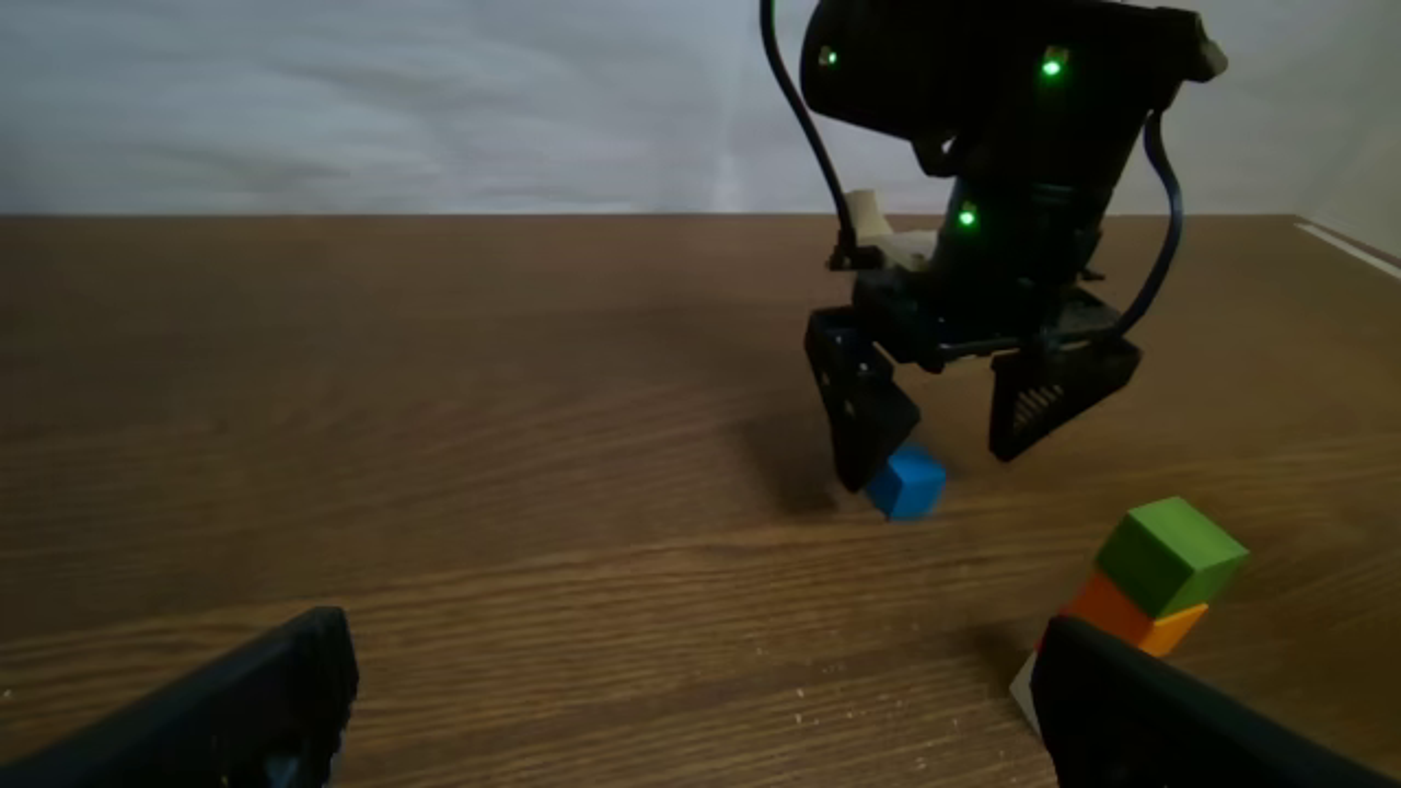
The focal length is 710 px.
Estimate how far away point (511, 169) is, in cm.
59.0
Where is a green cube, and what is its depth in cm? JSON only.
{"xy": [1170, 559], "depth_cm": 22.8}
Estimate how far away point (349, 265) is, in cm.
50.8
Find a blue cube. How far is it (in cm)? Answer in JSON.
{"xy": [902, 491], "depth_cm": 35.5}
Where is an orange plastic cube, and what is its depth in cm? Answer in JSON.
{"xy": [1102, 605], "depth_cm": 25.5}
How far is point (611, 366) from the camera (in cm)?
44.5
